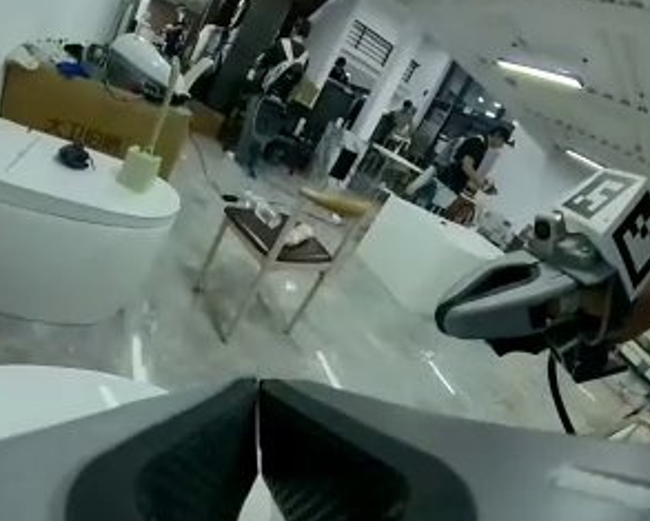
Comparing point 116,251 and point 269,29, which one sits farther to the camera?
point 269,29

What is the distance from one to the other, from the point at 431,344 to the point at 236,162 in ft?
8.680

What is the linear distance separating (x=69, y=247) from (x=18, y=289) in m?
0.243

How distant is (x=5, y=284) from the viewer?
2.310 feet

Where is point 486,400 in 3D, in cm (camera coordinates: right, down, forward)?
(97.8, 84.1, 194.0)

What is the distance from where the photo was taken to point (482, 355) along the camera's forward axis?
2.441 m

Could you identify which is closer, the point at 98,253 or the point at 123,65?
the point at 98,253

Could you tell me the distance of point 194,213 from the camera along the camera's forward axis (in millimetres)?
2021

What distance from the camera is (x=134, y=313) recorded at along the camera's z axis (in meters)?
1.116

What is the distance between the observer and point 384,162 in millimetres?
4565

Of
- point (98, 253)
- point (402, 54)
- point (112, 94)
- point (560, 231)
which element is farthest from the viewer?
point (402, 54)

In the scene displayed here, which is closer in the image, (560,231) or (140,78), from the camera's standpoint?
(560,231)

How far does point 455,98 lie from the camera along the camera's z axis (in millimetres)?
4885

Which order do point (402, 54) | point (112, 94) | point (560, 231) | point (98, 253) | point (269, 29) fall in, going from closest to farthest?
point (560, 231) < point (98, 253) < point (112, 94) < point (269, 29) < point (402, 54)

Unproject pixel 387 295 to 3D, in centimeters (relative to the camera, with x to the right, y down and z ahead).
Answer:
(45.6, 26.2, 249.6)

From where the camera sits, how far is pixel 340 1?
4149 millimetres

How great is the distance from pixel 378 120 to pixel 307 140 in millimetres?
1117

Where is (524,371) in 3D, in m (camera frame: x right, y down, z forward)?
(1.631, 0.918, 2.605)

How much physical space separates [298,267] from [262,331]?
16.04 inches

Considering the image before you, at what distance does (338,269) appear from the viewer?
2.450 metres

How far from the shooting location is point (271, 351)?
1.387m

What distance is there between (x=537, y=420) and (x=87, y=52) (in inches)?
127.68

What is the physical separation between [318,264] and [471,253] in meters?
1.536
